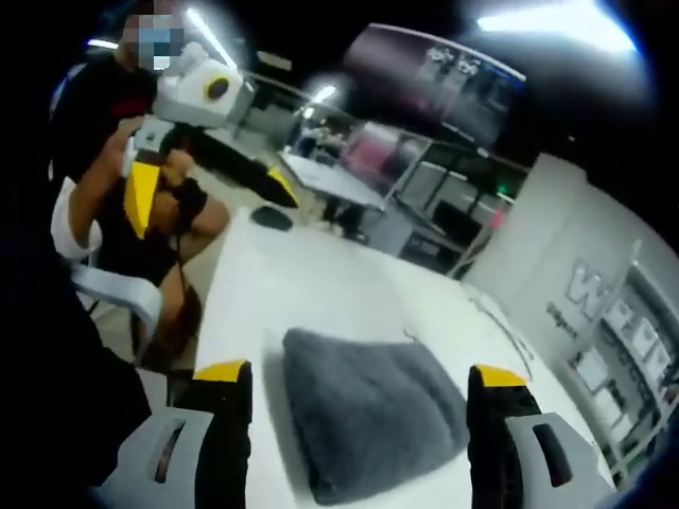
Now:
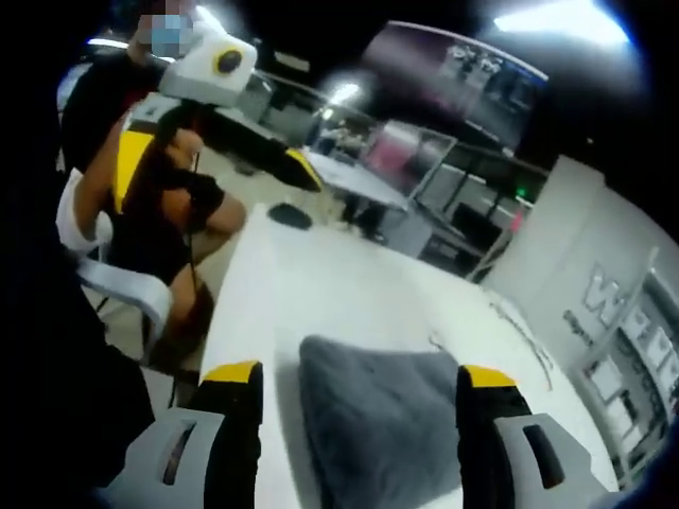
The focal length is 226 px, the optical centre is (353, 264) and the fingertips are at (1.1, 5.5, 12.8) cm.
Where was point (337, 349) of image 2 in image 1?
[318, 340]
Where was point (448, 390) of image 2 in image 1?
[421, 377]
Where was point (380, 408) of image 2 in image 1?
[357, 393]
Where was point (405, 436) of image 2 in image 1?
[382, 418]
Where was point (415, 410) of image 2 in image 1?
[389, 395]
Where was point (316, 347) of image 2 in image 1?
[299, 338]
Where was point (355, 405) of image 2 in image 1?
[335, 391]
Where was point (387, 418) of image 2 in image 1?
[364, 401]
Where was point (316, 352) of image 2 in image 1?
[299, 343]
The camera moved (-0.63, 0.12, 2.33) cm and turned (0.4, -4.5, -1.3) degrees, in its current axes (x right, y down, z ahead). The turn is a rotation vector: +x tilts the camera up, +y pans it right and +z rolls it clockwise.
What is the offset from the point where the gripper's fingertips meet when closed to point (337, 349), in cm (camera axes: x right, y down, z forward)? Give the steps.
Same point in image 1: (318, 340)
Lens distortion: small
With the camera's turn undone = (318, 340) rotated by (-0.4, 4.5, 1.3) degrees = (334, 340)
Disparity in y = 340 - 349 = -9 px, too small to triangulate
Estimated depth ≈ 18.9 cm
Right of the camera ≈ -1.4 cm
Down from the camera ≈ 7.5 cm
From the fingertips = (right, down, depth) - fingertips = (-1.4, 7.5, 18.9) - (1.1, 5.5, 12.8) = (-2.5, 2.0, 6.1) cm
Between the fingers? no
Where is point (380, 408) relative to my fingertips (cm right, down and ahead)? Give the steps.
Same point in image 1: (357, 393)
Lens distortion: too large to triangulate
Estimated depth ≈ 15.4 cm
Right of the camera ≈ 2.2 cm
Down from the camera ≈ 11.6 cm
From the fingertips = (right, down, depth) - fingertips = (2.2, 11.6, 15.4) - (1.1, 5.5, 12.8) = (1.1, 6.1, 2.6) cm
Between the fingers? no
